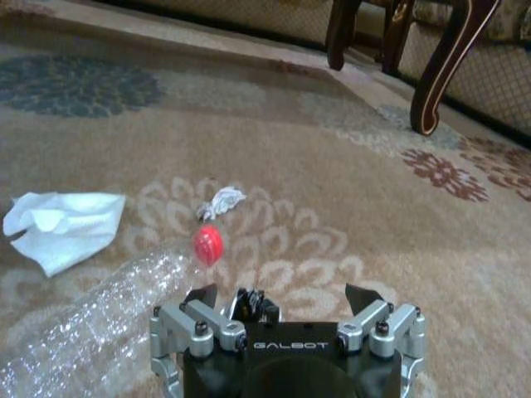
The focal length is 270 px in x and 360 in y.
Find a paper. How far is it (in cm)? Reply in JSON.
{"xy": [69, 227], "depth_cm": 26.1}
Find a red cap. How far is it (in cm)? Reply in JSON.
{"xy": [207, 238], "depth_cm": 28.9}
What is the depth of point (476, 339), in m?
0.322
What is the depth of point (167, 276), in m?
0.236
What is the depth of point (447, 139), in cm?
92.7
